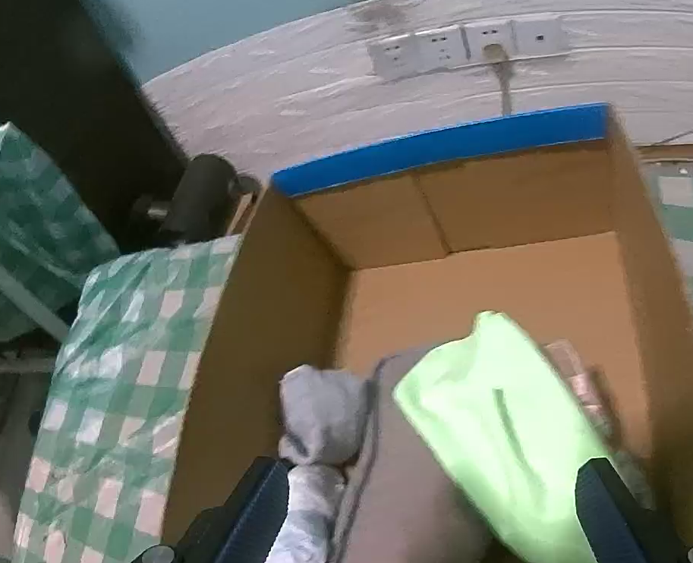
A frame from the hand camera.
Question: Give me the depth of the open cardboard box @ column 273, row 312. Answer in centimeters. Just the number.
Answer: 29.4

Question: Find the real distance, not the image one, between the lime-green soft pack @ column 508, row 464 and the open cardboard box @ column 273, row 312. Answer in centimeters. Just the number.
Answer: 17.3

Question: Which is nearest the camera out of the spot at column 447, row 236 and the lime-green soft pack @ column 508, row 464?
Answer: lime-green soft pack @ column 508, row 464

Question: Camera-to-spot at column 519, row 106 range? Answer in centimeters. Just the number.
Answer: 79.9

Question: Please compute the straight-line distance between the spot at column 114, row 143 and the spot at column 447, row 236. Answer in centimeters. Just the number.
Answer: 79.3

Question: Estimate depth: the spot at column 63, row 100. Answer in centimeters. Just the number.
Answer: 71.5

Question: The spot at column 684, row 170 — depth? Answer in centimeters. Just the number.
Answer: 74.6

